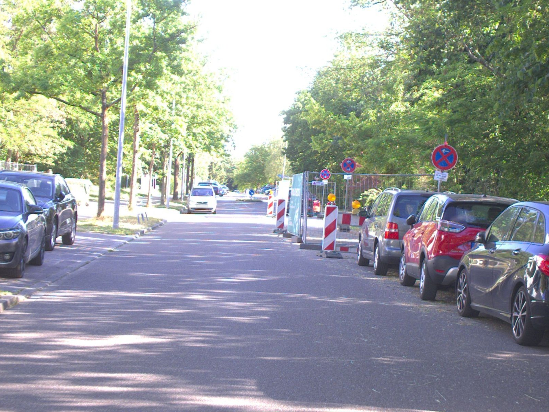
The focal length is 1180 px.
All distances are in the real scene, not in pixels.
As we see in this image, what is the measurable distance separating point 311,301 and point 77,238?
12.1m

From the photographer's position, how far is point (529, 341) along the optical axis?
1229 cm

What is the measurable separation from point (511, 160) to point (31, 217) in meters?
12.5

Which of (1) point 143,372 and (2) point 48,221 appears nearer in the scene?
(1) point 143,372

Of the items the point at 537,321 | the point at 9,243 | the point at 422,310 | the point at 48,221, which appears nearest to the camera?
the point at 537,321

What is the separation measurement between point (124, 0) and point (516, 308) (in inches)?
1054

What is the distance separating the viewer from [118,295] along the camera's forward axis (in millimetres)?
16318

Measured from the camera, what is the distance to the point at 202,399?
8.63 metres

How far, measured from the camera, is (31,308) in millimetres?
14385

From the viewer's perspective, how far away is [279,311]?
575 inches

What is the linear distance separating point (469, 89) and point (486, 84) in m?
0.44

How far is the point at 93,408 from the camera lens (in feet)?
26.6

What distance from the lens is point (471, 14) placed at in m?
26.6

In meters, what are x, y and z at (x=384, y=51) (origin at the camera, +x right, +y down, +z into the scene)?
(4.32, -6.02, 46.23)

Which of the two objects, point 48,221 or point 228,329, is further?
point 48,221

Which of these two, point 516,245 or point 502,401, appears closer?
point 502,401

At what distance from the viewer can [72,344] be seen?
36.9 ft

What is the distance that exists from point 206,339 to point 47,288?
5.55 m

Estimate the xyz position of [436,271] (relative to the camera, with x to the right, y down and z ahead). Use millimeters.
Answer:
(2329, 924, 16878)

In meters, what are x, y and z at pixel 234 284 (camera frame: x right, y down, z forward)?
(-0.63, 1.22, 18.46)

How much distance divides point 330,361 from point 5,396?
3144mm

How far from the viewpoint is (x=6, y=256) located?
56.6 ft

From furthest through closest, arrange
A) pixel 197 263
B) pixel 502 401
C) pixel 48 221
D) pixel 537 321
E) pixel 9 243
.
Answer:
pixel 197 263
pixel 48 221
pixel 9 243
pixel 537 321
pixel 502 401
